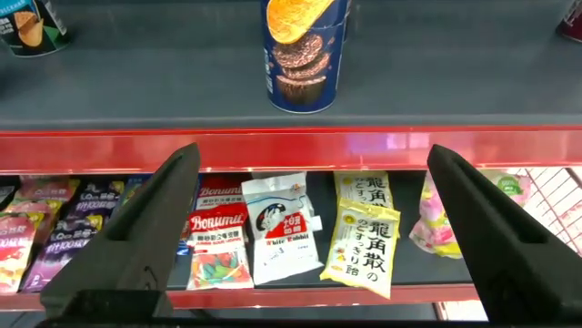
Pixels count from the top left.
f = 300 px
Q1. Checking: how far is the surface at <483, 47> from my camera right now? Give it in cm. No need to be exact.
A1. 35 centimetres

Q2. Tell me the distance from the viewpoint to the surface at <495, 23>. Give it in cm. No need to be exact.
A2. 40 centimetres

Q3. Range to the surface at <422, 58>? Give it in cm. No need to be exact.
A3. 33 centimetres

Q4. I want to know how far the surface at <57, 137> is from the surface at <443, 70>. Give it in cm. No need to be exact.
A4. 38 centimetres

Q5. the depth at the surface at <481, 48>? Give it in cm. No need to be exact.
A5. 35 centimetres

